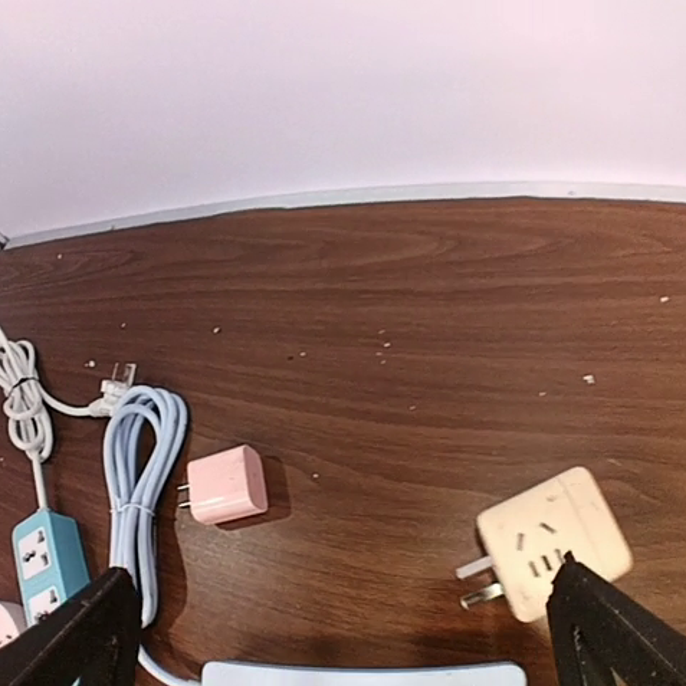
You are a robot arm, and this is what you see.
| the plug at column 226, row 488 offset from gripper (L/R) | Left 7 centimeters |
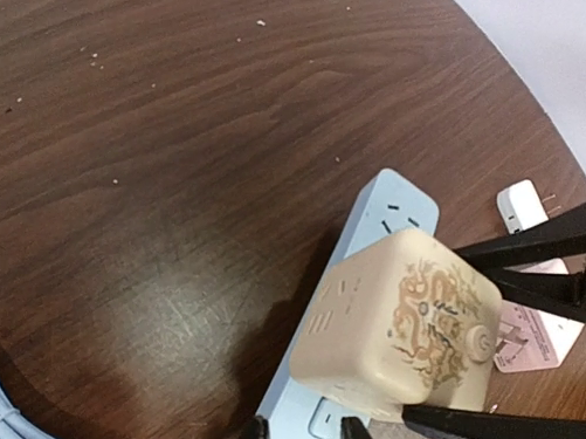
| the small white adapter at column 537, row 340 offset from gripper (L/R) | Right 16 centimeters |
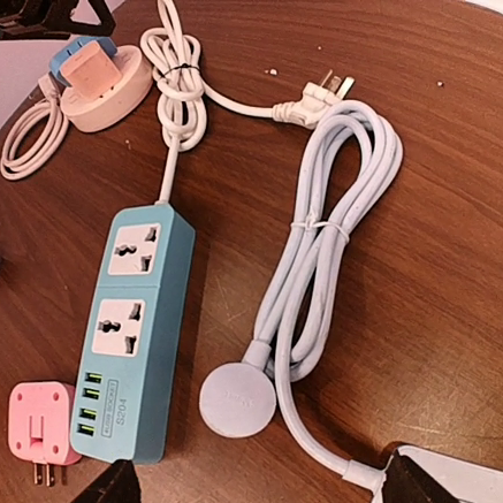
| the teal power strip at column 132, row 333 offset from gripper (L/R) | Left 7 centimeters |
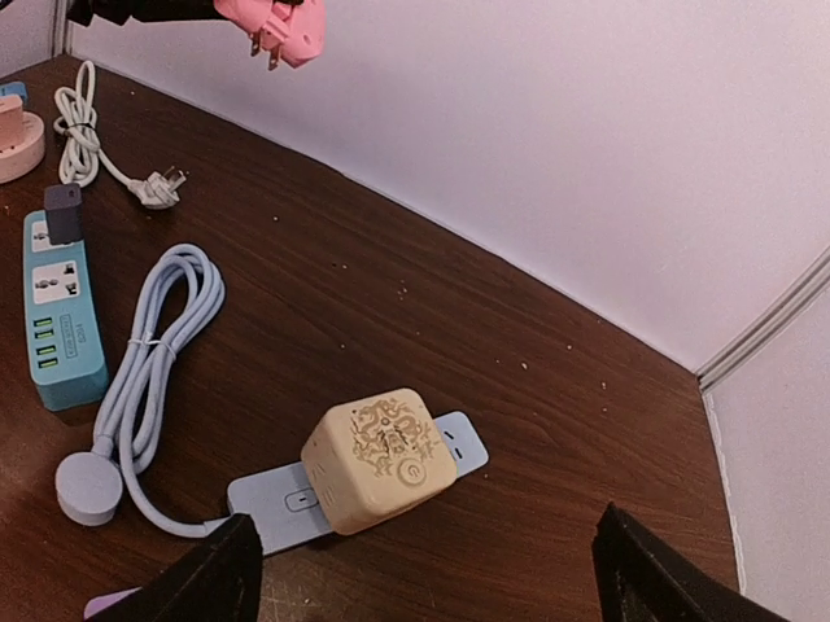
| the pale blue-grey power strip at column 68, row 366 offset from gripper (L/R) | Left 21 centimeters |
